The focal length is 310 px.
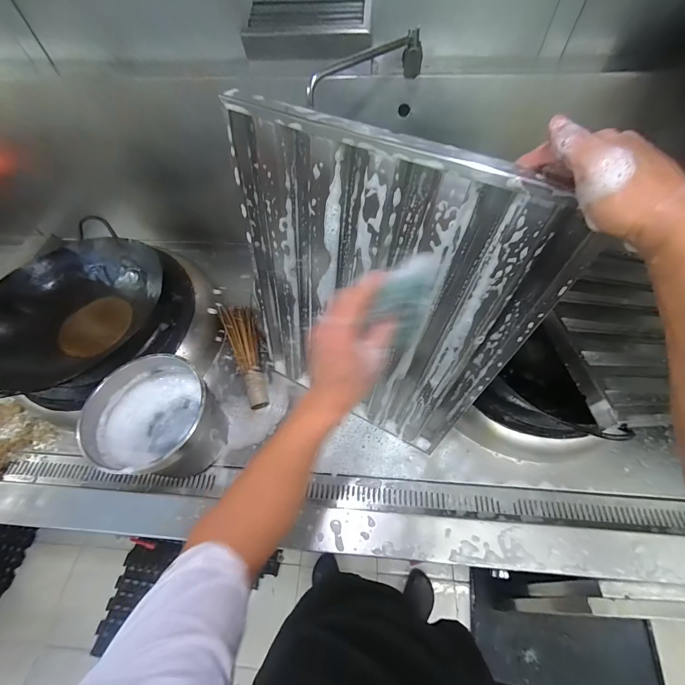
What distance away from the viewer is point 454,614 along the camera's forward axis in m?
1.11

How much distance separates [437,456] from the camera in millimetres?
731

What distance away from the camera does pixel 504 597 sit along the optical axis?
1104 millimetres

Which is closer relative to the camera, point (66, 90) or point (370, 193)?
point (370, 193)

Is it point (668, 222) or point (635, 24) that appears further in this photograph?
point (635, 24)

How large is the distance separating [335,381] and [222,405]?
1.908 feet

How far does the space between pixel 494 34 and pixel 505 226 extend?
2.148ft

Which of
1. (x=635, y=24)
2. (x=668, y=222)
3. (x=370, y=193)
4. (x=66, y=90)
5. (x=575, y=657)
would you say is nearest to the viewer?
(x=668, y=222)

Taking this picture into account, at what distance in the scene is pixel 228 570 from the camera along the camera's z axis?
304mm

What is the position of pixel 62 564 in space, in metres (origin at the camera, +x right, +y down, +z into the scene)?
(-1.073, 0.851, 1.199)

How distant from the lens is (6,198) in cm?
97.5

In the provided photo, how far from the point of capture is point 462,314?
42.9cm

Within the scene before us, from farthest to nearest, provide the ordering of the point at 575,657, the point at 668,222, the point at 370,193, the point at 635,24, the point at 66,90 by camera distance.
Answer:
the point at 575,657
the point at 66,90
the point at 635,24
the point at 370,193
the point at 668,222

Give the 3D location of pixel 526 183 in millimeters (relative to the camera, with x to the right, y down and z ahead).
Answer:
(169, -146, 288)

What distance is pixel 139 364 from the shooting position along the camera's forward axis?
0.66 metres

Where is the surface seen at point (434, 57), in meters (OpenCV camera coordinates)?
(0.204, -0.635, 0.698)

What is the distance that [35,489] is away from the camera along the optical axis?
2.174ft

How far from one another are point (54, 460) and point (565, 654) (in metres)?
1.61

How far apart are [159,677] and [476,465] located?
2.178 ft

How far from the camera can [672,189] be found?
0.21 m

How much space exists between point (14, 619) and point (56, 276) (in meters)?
1.26

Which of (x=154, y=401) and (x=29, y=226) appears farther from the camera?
(x=29, y=226)

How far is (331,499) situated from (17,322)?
827 millimetres
